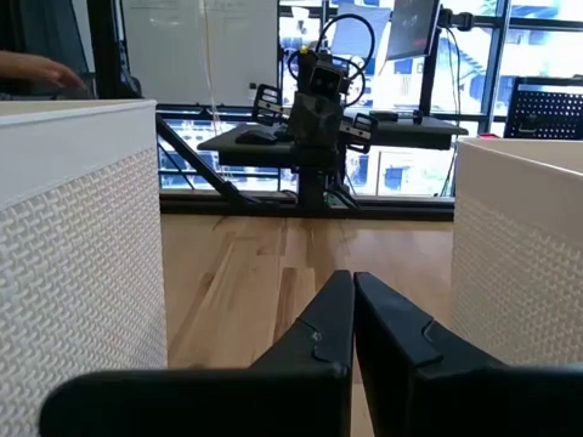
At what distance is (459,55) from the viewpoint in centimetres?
346.0

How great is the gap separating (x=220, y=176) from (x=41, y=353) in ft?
2.04

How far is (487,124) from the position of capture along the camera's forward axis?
3576mm

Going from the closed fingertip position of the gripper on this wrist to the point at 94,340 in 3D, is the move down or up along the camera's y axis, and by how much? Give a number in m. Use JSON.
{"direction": "down", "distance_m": 0.042}

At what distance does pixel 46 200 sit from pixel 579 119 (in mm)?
2712

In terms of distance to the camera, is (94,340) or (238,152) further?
(238,152)

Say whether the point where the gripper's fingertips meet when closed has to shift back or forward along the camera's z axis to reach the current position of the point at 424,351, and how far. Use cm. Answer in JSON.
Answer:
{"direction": "back", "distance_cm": 4.7}

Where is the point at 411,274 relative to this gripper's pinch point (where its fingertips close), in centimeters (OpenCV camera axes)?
(14.9, 6.1, 43.3)

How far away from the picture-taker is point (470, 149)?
0.20 meters

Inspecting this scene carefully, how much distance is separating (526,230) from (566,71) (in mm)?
4290

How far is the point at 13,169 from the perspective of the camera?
0.455ft

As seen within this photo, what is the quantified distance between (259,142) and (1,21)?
1885mm

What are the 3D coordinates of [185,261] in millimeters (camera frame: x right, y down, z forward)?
(-151, 62, 577)

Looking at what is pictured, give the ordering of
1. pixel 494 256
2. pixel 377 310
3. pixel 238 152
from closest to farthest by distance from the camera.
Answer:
pixel 377 310 → pixel 494 256 → pixel 238 152

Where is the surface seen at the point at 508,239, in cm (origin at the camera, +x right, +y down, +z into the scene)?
(9.4, 0.9, 16.4)

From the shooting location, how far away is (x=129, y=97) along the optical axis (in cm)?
71.0

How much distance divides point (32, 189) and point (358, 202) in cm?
71.1

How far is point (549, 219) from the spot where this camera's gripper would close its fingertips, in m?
0.08

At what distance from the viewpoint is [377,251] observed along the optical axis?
0.62 m

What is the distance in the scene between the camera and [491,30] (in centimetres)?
340.5

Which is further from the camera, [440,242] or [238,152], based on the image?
[238,152]

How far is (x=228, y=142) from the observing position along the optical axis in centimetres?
124.0

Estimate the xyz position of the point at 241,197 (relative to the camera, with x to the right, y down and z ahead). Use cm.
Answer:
(-9.5, -4.1, 77.1)

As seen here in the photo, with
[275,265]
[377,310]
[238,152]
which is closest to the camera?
[377,310]

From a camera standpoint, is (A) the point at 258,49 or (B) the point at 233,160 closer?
(B) the point at 233,160

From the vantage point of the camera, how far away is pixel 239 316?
0.44m

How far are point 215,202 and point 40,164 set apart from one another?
0.65 metres
